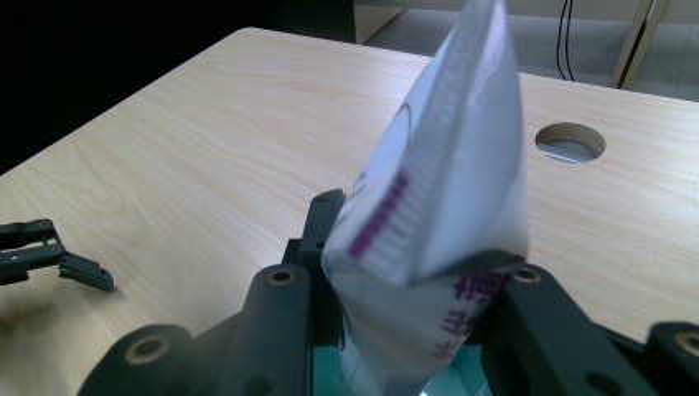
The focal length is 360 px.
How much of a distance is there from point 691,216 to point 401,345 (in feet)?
0.850

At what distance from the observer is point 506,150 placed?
5.8 centimetres

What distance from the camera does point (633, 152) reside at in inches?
10.63

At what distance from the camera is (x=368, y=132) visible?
355mm

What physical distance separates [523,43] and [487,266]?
1.727m

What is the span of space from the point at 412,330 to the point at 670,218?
0.253 metres

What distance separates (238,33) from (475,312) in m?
0.658

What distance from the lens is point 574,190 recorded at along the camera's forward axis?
10.17 inches

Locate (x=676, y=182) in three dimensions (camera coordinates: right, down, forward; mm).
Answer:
(226, -10, 246)

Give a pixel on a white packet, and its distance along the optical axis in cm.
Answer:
[445, 198], 5.8 cm

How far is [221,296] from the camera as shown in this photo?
26.1 cm

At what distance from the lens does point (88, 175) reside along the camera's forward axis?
414 mm

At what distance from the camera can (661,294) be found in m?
0.201

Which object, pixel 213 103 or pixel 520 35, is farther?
pixel 520 35

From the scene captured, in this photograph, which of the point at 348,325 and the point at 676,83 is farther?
the point at 676,83

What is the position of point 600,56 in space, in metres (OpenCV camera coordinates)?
(0.965, -0.538, 1.361)

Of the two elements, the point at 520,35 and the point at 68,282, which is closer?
the point at 68,282

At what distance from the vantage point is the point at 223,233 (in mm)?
304
